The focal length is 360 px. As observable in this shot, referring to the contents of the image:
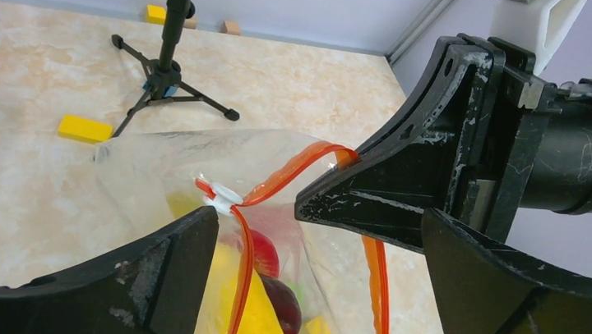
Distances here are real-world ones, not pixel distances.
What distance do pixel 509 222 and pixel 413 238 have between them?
0.046m

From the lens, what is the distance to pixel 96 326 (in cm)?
7.2

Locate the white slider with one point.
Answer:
[226, 194]

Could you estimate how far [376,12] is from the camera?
73.6 centimetres

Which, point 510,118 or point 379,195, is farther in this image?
point 379,195

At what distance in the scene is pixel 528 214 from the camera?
645mm

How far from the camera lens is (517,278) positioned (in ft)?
0.242

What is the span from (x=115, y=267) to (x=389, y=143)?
0.130m

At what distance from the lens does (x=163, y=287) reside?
4.00 inches

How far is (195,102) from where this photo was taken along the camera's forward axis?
1.710 ft

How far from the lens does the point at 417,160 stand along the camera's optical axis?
0.164m

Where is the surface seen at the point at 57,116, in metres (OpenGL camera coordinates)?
(-0.275, 0.059, -0.424)

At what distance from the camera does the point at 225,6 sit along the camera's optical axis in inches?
24.30

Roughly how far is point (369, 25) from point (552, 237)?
0.556 metres

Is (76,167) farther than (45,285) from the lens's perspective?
Yes

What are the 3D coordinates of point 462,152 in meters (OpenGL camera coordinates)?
(0.072, 0.006, -0.149)

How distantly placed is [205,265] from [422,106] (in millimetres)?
117

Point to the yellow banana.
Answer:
[251, 328]

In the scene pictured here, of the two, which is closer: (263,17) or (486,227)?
(486,227)
